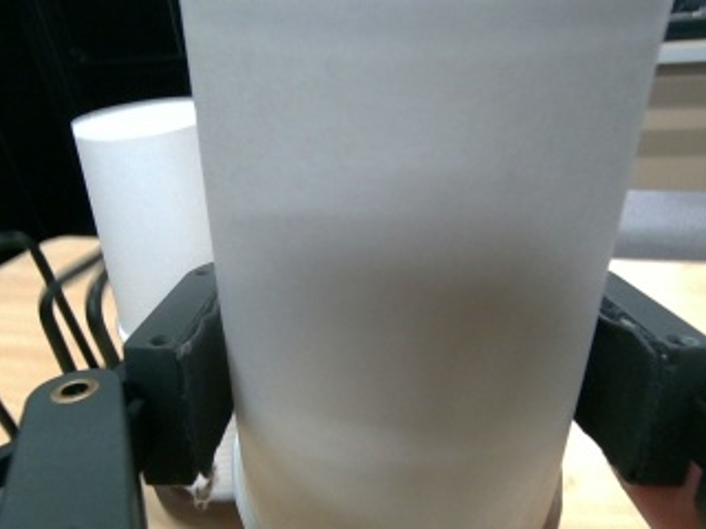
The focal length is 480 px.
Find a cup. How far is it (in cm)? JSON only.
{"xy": [420, 265], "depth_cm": 5.2}
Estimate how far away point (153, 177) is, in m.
0.171
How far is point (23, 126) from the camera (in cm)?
124.6
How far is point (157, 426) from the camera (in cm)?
7.1
